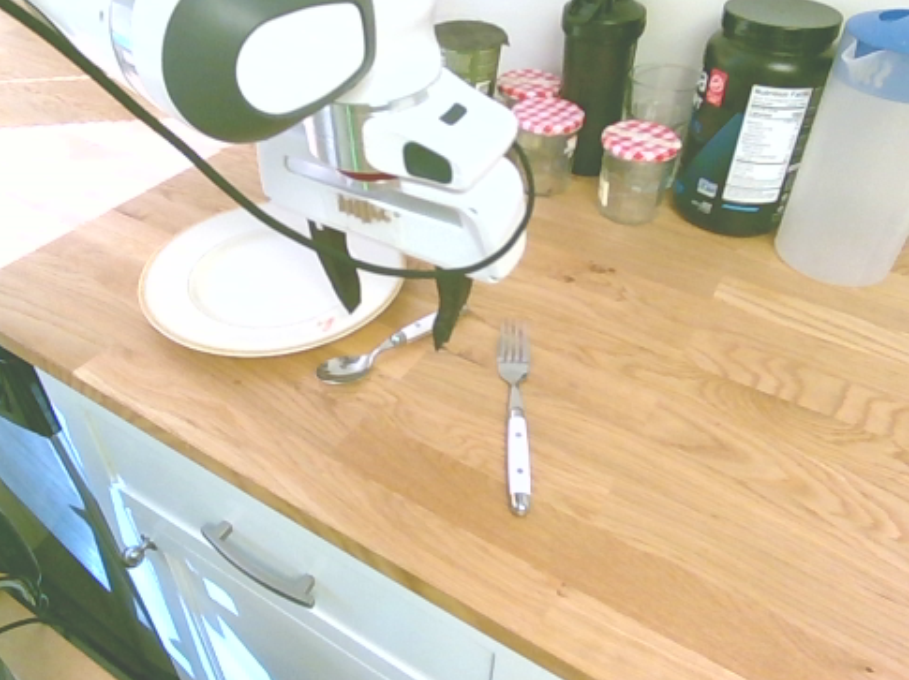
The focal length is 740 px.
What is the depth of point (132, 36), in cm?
33.2
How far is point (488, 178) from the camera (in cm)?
43.8
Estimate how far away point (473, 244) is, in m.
0.47
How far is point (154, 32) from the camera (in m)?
0.32
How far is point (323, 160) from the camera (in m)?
0.49
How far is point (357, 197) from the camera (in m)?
0.50
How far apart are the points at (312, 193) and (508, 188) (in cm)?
14.9
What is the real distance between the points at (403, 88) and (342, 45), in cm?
7.3
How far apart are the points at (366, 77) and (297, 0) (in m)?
0.06
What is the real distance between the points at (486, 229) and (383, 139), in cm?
8.1
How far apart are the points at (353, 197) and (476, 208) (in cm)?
10.3
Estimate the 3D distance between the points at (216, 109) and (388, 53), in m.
0.11
